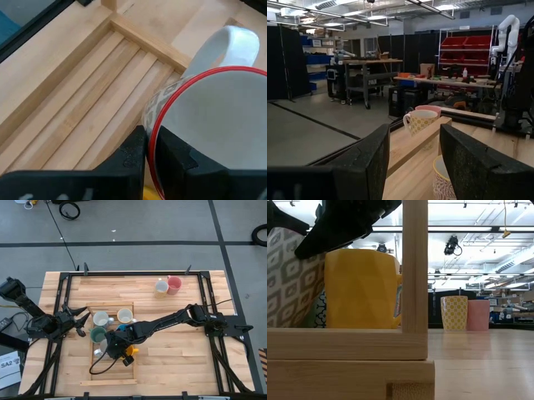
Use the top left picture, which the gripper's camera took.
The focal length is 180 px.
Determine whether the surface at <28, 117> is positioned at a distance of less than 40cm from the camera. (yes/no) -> yes
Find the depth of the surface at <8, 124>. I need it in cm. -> The depth is 18.0cm.
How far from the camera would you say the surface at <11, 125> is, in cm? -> Roughly 18.3cm from the viewpoint.
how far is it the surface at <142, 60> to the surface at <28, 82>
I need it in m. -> approx 0.135m
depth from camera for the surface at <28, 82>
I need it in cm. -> Looks like 18.9cm.
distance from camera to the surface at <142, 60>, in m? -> That's 0.237m.
